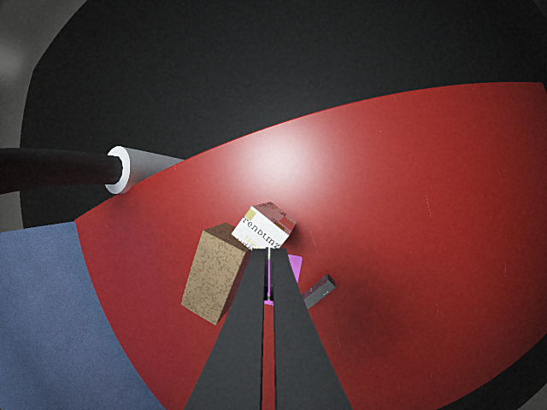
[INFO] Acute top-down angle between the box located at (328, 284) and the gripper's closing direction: 47 deg
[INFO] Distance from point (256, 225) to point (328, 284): 5.3 inches
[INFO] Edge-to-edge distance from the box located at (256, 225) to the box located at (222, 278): 0.6 inches
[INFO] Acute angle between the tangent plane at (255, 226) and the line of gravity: 90 deg
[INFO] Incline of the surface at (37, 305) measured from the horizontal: 90 deg
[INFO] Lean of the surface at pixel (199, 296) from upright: 90 deg
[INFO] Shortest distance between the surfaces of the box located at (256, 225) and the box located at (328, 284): 3.1 inches
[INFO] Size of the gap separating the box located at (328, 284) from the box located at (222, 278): 3.4 inches
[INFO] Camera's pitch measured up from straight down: 11 deg
